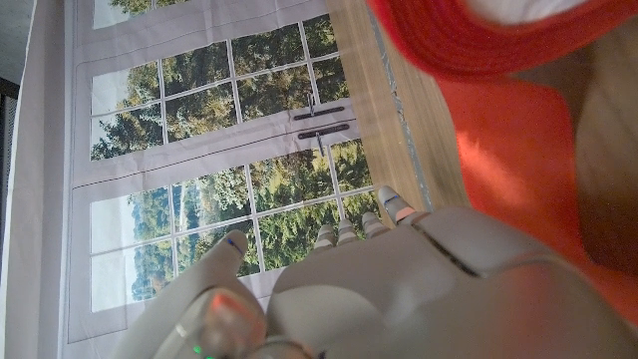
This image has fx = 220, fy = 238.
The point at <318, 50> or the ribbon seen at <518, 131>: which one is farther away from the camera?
point at <318, 50>
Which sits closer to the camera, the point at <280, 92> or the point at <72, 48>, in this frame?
point at <280, 92>
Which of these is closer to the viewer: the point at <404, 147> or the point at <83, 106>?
point at <404, 147>
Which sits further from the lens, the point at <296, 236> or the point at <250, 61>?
point at <250, 61>
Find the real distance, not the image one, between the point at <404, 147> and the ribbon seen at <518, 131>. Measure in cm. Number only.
18.1
